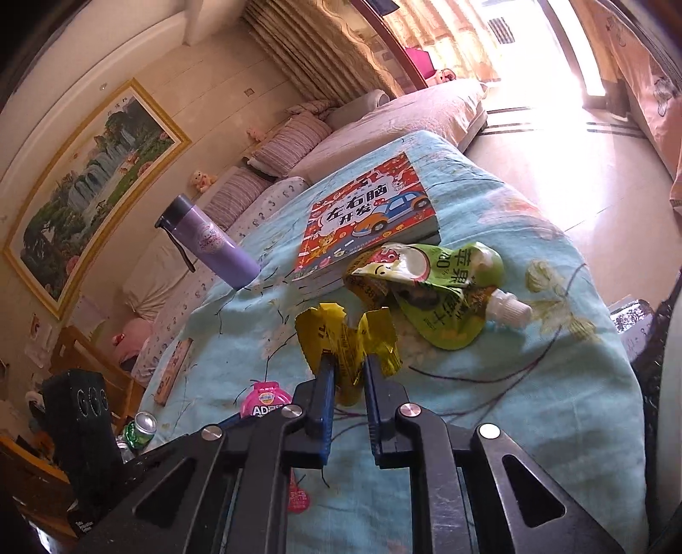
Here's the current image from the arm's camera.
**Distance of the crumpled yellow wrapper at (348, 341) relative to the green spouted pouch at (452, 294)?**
~8.1 cm

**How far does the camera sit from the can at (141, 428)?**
~32.1 cm

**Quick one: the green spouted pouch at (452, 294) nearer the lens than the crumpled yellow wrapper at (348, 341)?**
no

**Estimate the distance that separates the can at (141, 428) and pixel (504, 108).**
~261.7 cm

